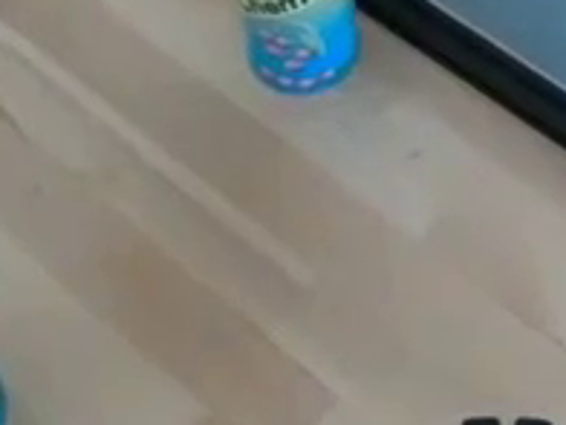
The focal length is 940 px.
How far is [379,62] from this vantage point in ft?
1.890

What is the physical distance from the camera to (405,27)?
57.6cm

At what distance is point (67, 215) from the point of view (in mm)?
548

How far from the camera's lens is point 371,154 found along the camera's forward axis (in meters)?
0.545

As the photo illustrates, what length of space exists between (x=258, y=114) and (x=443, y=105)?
108 millimetres

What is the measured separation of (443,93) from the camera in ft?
1.836

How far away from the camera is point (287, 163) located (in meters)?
0.549

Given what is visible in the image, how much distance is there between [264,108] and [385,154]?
78mm

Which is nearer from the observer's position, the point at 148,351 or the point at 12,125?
the point at 148,351

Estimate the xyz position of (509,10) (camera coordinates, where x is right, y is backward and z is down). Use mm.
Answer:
(388, -1612, -343)

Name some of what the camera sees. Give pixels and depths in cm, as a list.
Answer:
- table (498, 345): 48.0 cm

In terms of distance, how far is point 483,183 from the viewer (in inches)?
20.79

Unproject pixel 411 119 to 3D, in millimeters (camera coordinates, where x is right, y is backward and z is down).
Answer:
(76, -553, -53)

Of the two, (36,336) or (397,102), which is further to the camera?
(397,102)

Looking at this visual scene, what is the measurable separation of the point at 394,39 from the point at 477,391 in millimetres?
227

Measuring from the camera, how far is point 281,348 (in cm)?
49.4

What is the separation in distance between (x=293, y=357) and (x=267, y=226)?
0.078 meters

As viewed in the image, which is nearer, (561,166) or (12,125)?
(561,166)
